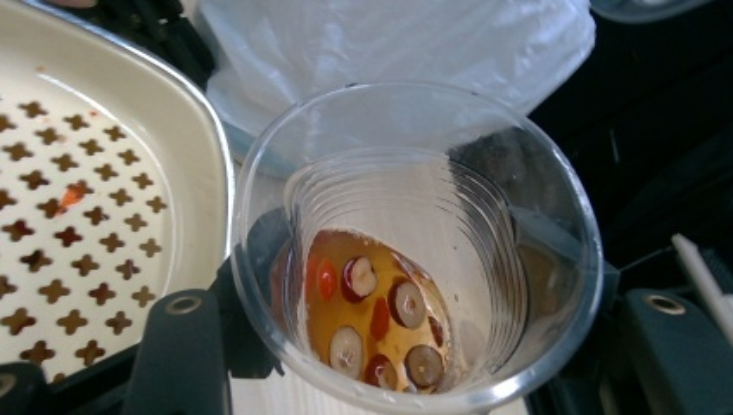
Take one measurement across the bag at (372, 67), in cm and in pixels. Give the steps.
Real size ≈ 24.1 cm
Opposite edges: (216, 67), (578, 67)
Size in pixels = 578 − 216 = 362 px
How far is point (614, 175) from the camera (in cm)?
150.9
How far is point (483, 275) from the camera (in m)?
0.142
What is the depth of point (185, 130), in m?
0.154
